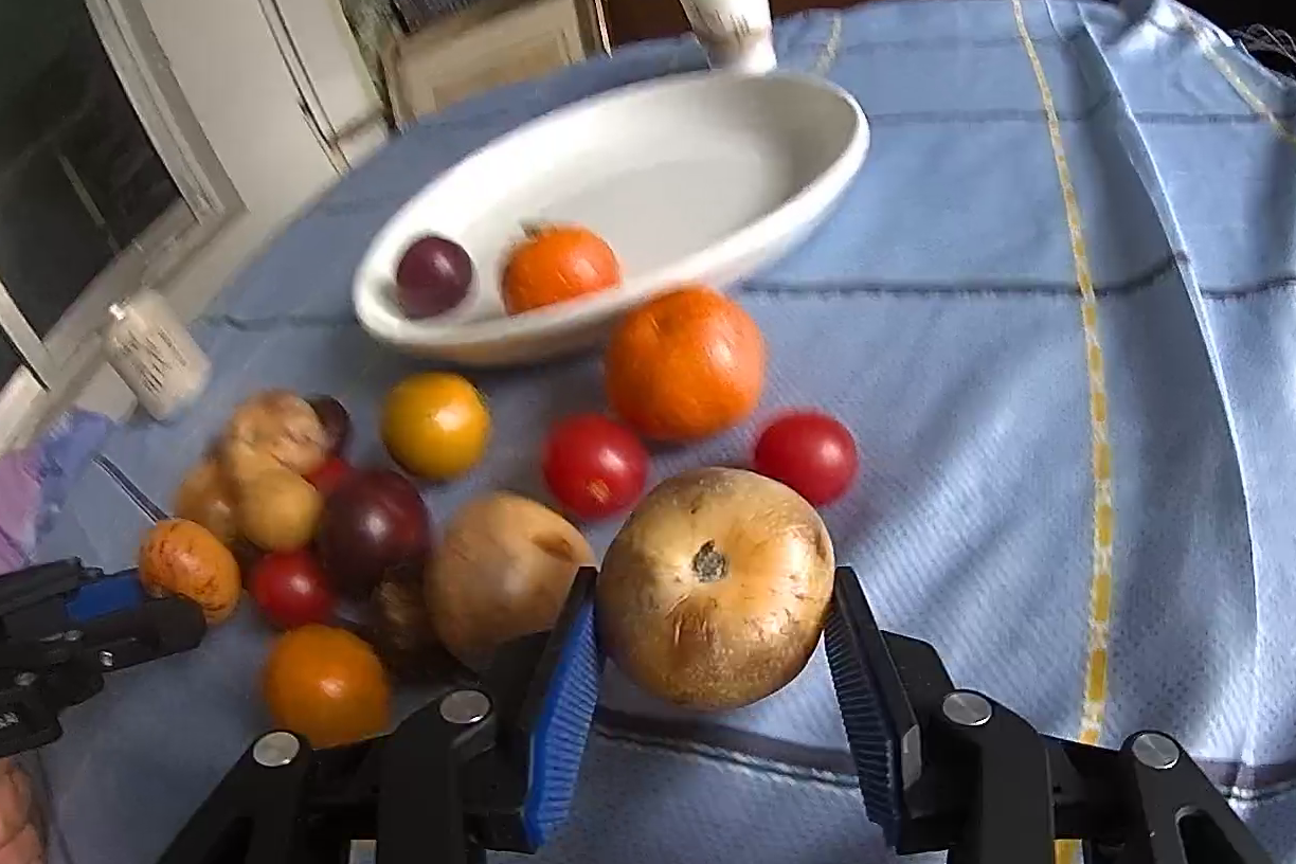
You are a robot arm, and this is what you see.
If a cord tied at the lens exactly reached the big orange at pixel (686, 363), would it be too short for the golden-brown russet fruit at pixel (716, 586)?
No.
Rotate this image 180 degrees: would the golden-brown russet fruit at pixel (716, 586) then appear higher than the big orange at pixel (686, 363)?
Yes.
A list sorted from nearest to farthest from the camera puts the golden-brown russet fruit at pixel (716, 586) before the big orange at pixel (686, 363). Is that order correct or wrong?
Correct.
